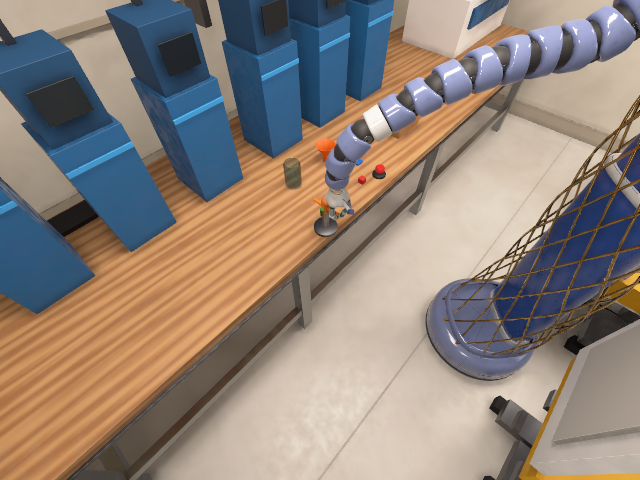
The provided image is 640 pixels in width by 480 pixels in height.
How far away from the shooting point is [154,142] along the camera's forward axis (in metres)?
2.77

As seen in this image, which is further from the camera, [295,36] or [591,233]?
[295,36]

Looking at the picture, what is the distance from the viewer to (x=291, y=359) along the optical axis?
1.90 metres

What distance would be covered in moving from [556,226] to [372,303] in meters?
1.10

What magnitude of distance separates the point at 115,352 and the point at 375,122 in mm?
1124

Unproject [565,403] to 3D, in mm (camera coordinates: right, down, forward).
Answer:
(865, 576, 1146)

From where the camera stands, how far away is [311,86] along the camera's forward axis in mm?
1699

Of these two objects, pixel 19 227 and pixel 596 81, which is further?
pixel 596 81

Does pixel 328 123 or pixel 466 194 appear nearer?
pixel 328 123

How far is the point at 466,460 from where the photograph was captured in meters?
1.60

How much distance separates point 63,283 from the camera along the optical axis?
47.19 inches

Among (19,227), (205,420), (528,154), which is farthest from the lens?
(528,154)

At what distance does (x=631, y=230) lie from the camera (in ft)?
3.38

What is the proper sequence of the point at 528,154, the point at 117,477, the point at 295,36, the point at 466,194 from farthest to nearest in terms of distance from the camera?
the point at 528,154
the point at 466,194
the point at 295,36
the point at 117,477

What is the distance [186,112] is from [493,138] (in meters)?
2.94

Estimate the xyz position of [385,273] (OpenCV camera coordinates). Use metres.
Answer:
(0.451, 0.231, 2.239)

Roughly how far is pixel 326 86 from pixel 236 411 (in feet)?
5.85

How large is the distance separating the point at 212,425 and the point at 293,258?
1071mm

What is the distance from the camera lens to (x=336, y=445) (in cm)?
164.3

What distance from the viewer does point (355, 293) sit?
7.054 feet

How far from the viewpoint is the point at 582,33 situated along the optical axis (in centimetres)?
80.1

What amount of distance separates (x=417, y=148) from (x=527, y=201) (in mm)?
1471

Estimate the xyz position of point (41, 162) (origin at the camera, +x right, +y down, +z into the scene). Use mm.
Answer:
(-1922, -535, 2244)
